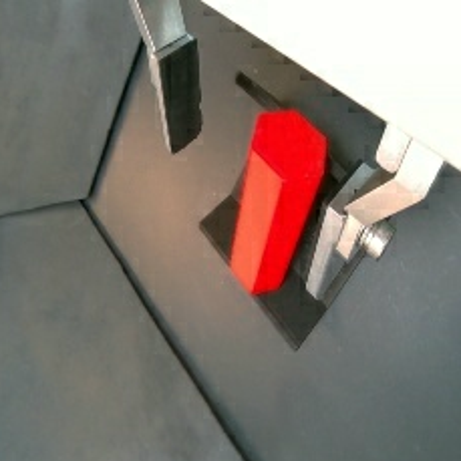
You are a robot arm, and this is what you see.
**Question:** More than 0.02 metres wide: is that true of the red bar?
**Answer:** Yes.

